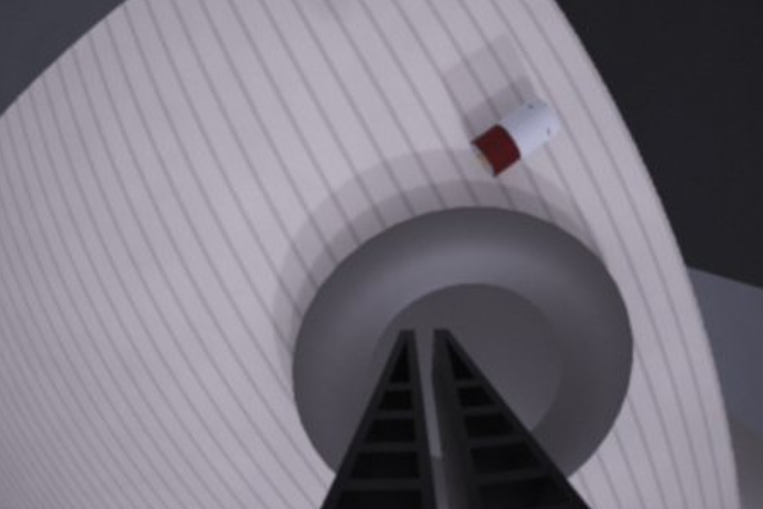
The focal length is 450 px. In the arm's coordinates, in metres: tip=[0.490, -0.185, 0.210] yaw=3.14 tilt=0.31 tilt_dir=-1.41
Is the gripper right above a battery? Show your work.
Battery: pixel (514, 137)
Where the gripper would land: (412, 260)
Offset right in the picture: about 0.059 m
Offset up in the picture: about 0.071 m
Picture right, in the arm's axes = (cos(yaw), sin(yaw)) = (cos(3.14), sin(3.14)) = (-1.000, 0.002)
Picture up, in the arm's axes = (-sin(yaw), cos(yaw)) = (-0.002, -1.000)
Move = offset right * picture right + offset up * picture up = 0.059 * (-1.000, 0.002) + 0.071 * (-0.002, -1.000) = (-0.059, -0.071) m
New position = tip + move = (0.490, -0.185) + (-0.059, -0.071) = (0.431, -0.256) m
Length of the move = sqrt((-0.059)^2 + (-0.071)^2) = 0.092 m
Lined up (within 0.02 m)? 0.092 >= 0.02, so no
